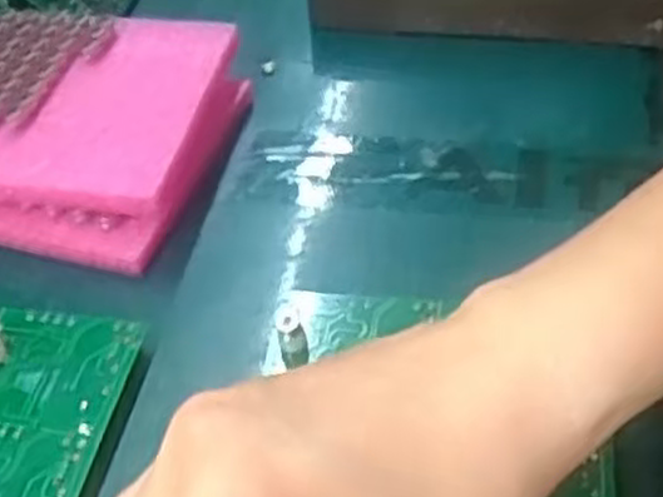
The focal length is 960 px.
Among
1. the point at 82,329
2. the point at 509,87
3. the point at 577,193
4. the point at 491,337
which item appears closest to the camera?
the point at 491,337

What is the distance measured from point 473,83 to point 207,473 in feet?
0.914

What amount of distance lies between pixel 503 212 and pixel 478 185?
0.058 feet

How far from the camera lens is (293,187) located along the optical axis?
0.386 m

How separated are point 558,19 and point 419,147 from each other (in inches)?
3.74

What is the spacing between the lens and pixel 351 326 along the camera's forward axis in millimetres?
327

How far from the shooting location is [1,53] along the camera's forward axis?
0.404 m

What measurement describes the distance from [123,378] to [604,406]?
0.163 meters

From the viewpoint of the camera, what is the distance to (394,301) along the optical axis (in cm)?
33.1

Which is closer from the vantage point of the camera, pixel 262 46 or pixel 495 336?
pixel 495 336

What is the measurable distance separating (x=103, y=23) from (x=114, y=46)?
0.58 inches

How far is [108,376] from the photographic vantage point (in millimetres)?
316

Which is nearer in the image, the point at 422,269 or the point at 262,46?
the point at 422,269

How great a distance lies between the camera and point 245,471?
0.191 meters

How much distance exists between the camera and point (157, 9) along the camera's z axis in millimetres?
484

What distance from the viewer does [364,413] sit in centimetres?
20.5

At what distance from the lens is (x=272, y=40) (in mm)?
453

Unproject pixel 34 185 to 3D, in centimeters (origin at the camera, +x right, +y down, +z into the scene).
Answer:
(-11.1, -2.3, 35.2)

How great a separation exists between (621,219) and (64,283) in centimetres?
20.7

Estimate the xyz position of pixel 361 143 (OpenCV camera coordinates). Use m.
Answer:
(0.013, -0.045, 0.404)

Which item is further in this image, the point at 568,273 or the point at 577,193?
the point at 577,193

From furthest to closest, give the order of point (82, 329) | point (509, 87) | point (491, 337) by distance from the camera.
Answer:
point (509, 87)
point (82, 329)
point (491, 337)

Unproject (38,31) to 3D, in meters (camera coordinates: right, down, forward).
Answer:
(-0.127, -0.094, 0.409)
